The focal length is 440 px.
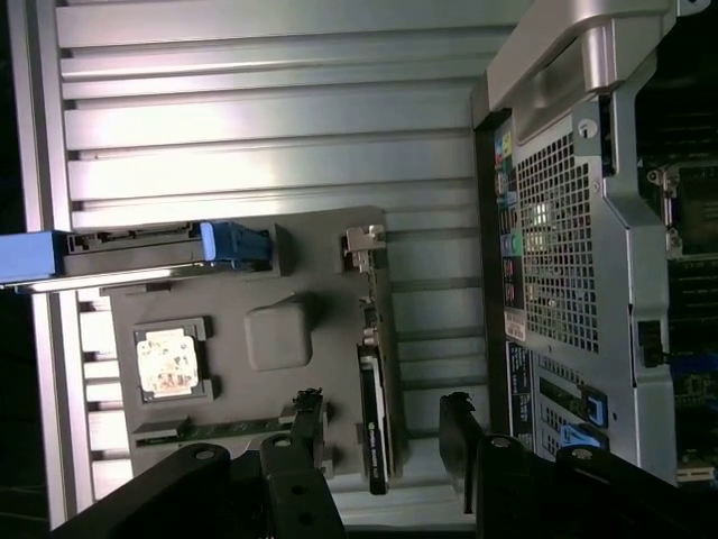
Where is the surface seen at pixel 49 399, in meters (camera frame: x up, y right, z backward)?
(-0.099, -0.246, -0.350)

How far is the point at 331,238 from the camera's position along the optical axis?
346mm

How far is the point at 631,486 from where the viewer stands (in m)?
0.085

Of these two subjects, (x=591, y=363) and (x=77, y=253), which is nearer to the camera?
(x=77, y=253)

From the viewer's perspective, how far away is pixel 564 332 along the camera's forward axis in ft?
0.795

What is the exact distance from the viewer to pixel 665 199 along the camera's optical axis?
0.330 metres

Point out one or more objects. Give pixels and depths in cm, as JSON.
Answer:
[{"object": "gpu", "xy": [375, 414], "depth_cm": 27.2}]

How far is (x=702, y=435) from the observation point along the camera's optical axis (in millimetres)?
338

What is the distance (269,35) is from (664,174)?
1.056 ft

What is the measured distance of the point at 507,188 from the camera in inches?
12.28

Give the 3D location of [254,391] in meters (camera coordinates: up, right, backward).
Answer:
(-0.091, -0.081, -0.345)

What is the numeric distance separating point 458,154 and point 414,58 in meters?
0.082

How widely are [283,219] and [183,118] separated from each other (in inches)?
4.44

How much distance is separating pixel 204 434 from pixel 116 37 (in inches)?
12.43

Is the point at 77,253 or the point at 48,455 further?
the point at 48,455

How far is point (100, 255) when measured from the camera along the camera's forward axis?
194 millimetres

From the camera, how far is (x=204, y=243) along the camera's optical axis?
185mm

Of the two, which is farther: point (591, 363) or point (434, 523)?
point (434, 523)
